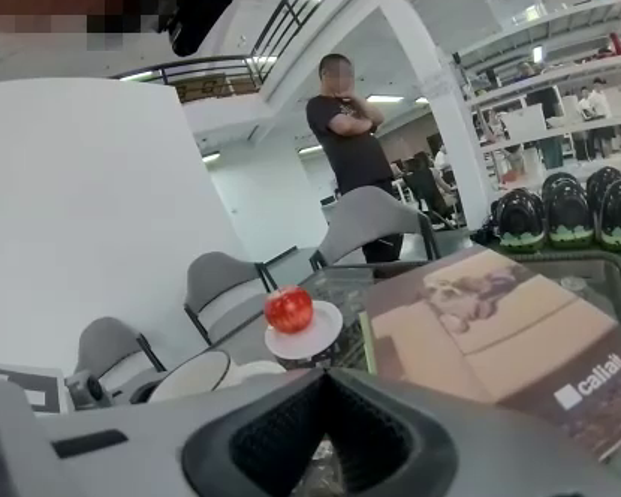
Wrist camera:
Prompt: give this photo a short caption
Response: gripper facing an apple on a table

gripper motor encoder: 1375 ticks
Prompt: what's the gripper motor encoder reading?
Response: 1375 ticks

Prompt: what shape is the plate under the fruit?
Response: round

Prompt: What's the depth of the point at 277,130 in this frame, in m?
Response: around 4.49 metres

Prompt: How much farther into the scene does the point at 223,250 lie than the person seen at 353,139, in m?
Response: around 0.28 metres

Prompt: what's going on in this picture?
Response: a gripper's camera looks over a table with a red apple on a white plate and a large book or box, while a man in dark clothes stands behind a grey chair in an office-like space.

